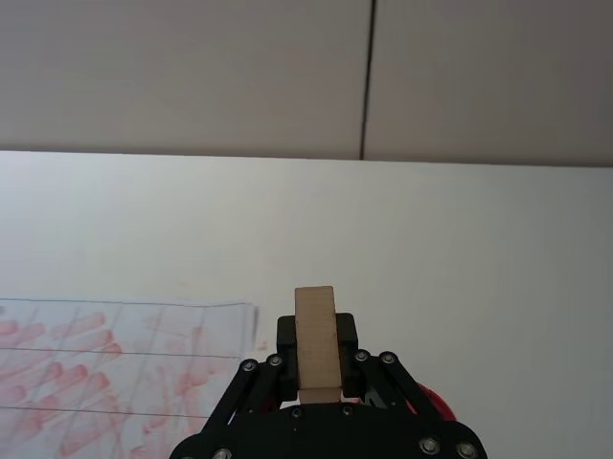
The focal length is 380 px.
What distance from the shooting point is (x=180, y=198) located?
361 millimetres

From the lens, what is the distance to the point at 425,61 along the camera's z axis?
1.112 ft

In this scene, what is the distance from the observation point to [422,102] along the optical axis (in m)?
0.365

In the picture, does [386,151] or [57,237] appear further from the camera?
[386,151]

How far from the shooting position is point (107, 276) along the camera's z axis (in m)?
0.304

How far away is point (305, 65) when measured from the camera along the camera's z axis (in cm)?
35.2

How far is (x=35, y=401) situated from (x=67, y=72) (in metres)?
0.311

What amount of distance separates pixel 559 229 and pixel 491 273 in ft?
0.294

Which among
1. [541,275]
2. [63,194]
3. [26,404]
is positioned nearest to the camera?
[26,404]

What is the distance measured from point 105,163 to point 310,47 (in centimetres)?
24.5

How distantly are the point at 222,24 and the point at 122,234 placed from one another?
209 millimetres

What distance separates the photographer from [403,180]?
14.94 inches

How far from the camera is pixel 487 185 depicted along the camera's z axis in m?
0.375

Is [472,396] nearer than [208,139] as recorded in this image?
Yes

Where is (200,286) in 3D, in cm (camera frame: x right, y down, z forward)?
(-8.6, 4.5, 30.0)

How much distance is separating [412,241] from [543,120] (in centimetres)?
18.6

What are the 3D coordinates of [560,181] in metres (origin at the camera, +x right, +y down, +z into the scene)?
(0.257, -0.049, 0.379)

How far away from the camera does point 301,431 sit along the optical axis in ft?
0.336

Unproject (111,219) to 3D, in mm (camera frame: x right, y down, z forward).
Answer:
(-181, -9, 344)

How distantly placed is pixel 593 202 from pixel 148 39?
451 millimetres

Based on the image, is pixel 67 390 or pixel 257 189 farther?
pixel 257 189

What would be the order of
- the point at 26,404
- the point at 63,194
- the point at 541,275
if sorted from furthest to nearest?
the point at 63,194 → the point at 541,275 → the point at 26,404

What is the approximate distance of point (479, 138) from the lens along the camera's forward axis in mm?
384
